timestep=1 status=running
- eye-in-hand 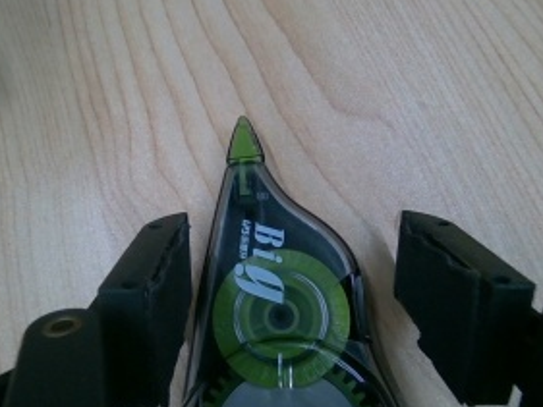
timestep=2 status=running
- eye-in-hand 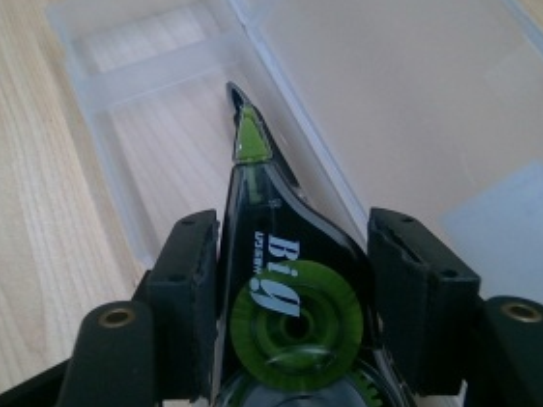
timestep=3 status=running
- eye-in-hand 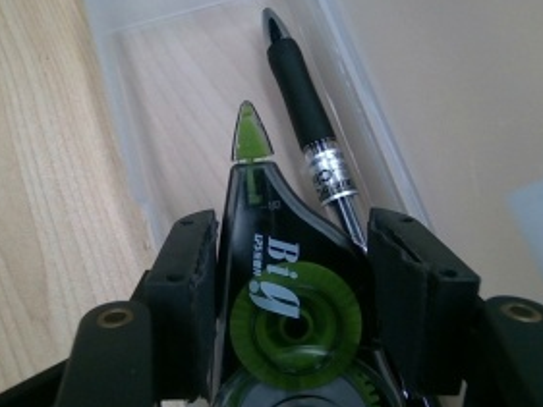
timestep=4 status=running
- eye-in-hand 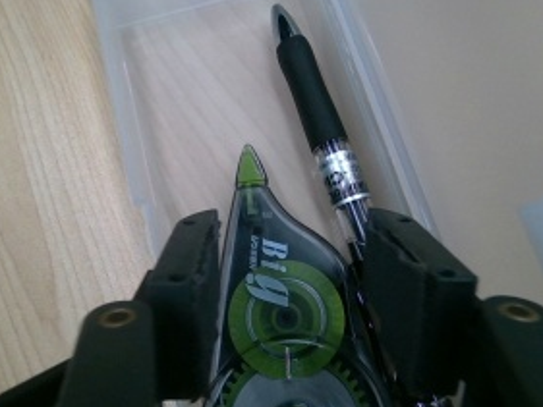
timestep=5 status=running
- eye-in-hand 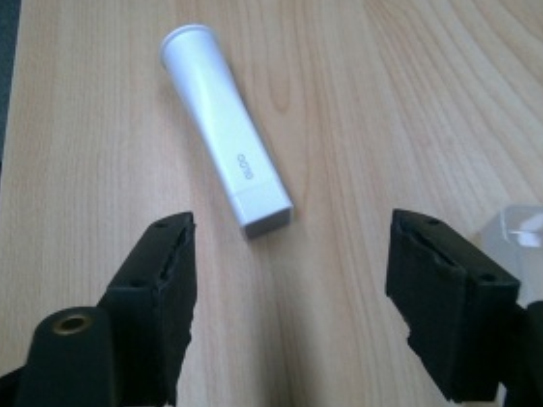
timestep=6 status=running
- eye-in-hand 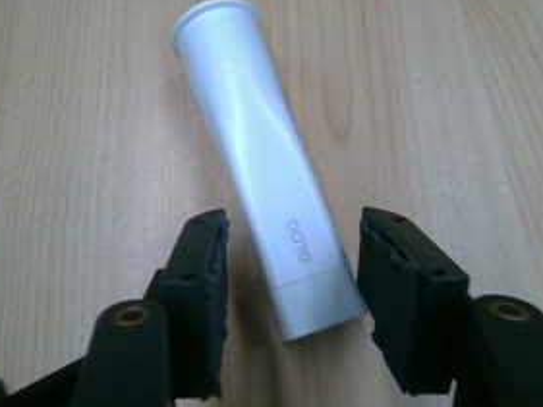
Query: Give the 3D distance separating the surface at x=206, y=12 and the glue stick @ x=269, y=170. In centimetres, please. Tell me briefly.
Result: Roughly 4.7 centimeters in a straight line.
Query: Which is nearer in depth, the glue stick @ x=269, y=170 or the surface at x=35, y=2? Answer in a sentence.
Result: The glue stick @ x=269, y=170 is nearer the lens.
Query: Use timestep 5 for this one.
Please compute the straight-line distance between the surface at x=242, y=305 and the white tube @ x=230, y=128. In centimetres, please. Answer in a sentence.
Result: It's about 6.5 centimeters.
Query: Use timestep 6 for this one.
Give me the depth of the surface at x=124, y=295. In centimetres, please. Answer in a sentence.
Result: It's 11.1 centimeters away.
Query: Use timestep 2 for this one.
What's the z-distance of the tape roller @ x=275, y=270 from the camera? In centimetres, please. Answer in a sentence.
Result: The camera is 8.9 centimeters from the tape roller @ x=275, y=270.
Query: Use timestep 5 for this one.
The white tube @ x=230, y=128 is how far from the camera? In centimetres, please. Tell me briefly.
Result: Roughly 15.4 centimeters.
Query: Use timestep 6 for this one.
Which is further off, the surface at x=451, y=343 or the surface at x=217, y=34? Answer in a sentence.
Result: The surface at x=217, y=34 is the farther one.
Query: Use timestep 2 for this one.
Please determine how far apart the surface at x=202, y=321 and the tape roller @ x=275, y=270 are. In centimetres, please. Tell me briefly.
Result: Roughly 2.1 centimeters.
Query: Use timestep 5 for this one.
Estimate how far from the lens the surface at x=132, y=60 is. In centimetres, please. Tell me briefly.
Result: About 19.8 centimeters from the camera.
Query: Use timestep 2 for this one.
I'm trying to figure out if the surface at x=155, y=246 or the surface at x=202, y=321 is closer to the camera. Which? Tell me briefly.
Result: Looks like the surface at x=202, y=321.
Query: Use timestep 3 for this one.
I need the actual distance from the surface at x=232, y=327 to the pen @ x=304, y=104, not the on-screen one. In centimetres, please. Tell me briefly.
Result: Approximately 7.6 centimeters.
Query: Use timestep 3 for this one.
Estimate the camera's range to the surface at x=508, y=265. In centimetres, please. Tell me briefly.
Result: About 13.5 centimeters.
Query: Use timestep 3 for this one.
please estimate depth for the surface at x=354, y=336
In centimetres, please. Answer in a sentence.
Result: It's about 8.7 centimeters away.
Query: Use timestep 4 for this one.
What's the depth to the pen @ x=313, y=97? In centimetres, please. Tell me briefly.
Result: Around 13.1 centimeters.
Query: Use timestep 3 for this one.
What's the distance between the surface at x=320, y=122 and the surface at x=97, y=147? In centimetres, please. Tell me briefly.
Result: 7.5 centimeters or so.
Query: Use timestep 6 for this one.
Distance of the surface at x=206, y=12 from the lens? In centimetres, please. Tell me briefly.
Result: 11.1 centimeters or so.
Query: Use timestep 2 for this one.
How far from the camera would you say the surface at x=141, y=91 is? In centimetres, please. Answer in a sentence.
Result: It's about 18.0 centimeters away.
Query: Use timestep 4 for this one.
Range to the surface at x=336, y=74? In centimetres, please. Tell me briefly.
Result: 14.7 centimeters.
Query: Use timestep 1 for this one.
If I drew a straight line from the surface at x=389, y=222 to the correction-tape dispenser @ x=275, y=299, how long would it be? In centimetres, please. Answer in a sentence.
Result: I get 4.0 centimeters.
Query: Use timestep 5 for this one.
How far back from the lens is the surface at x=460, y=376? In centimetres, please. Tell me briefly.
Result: 7.2 centimeters or so.
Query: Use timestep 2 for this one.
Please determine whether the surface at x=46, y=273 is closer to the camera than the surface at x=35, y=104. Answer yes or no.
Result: yes
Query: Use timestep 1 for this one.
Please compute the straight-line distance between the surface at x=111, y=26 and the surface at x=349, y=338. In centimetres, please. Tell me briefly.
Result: Around 11.9 centimeters, point to point.
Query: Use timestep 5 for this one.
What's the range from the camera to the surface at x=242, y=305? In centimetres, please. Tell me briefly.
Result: Somewhere near 15.0 centimeters.
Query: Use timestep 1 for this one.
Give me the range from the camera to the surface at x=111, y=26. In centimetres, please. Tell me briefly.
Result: 13.4 centimeters from the camera.
